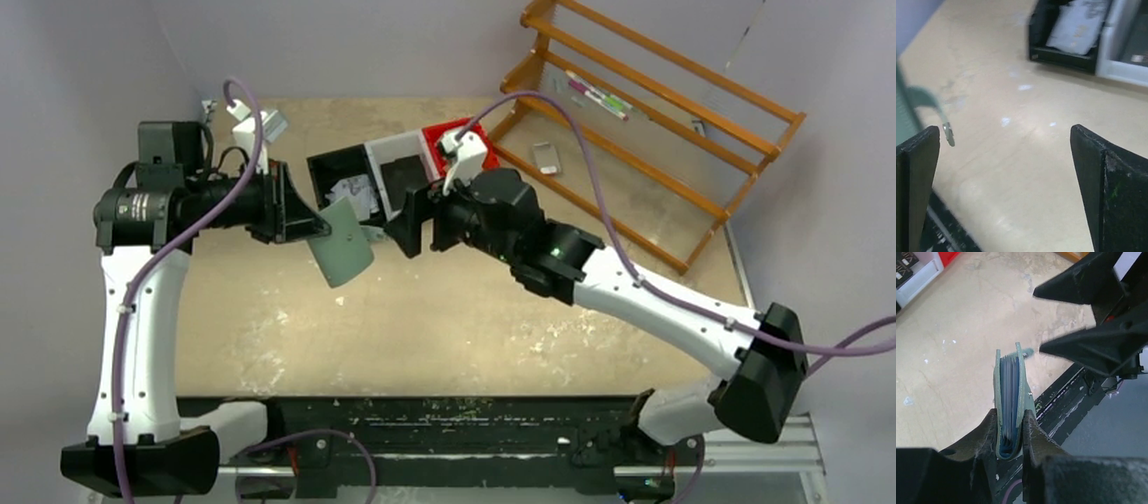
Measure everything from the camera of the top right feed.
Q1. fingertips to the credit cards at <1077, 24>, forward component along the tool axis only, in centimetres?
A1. 30.0 centimetres

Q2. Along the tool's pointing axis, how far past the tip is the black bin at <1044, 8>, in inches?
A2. 12.1 inches

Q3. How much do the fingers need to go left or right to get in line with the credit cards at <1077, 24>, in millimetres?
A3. right by 124 millimetres

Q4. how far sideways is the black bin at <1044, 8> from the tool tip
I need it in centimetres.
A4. right by 6.5 centimetres

